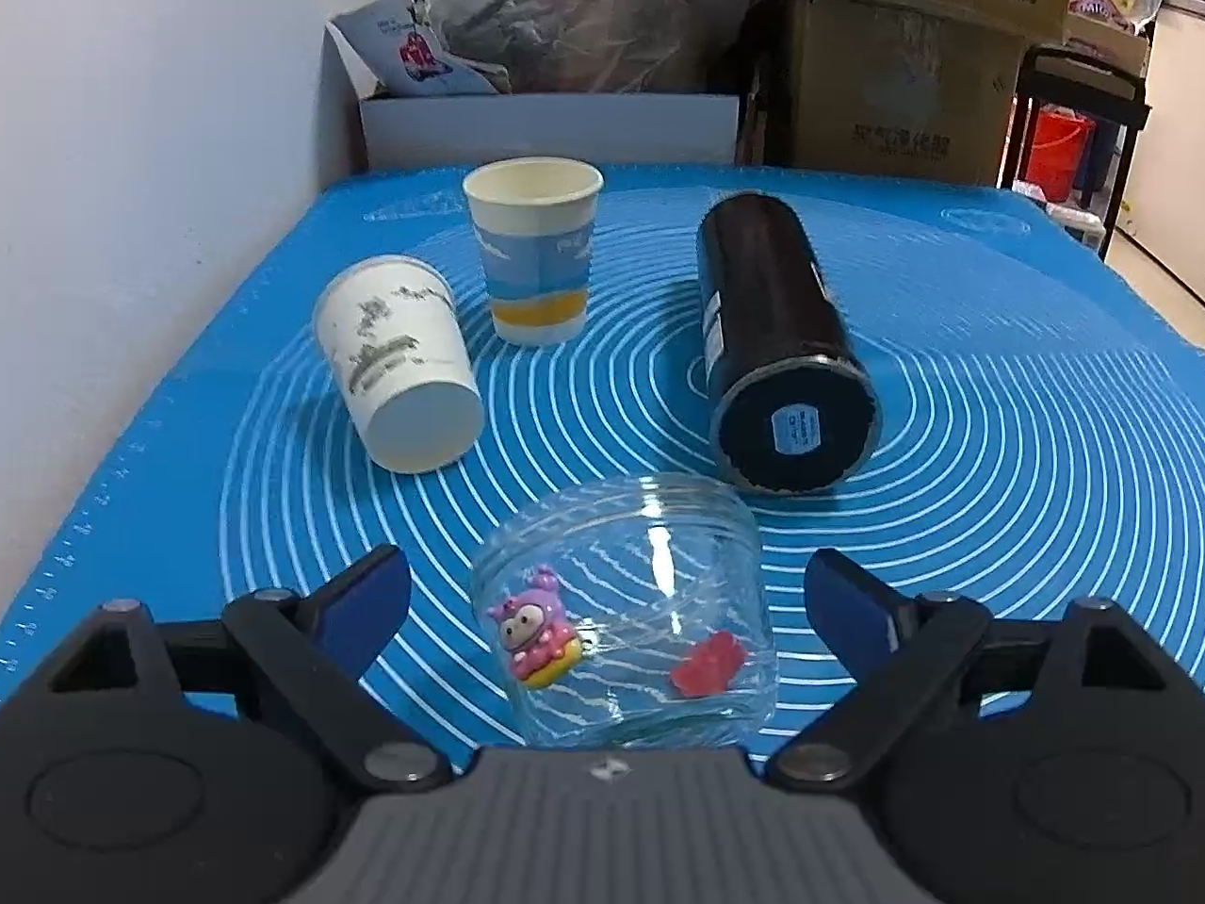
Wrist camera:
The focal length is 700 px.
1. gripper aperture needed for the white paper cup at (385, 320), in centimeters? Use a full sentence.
A gripper closing on the white paper cup at (385, 320) needs an opening of about 5.4 centimeters.
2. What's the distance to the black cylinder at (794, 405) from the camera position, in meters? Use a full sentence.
The black cylinder at (794, 405) is at a depth of 0.251 meters.
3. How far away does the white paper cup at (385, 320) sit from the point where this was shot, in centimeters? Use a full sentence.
The white paper cup at (385, 320) is at a depth of 27.5 centimeters.
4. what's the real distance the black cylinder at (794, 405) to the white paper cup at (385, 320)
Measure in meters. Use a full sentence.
Taking depth into account, the black cylinder at (794, 405) and the white paper cup at (385, 320) are 0.164 meters apart.
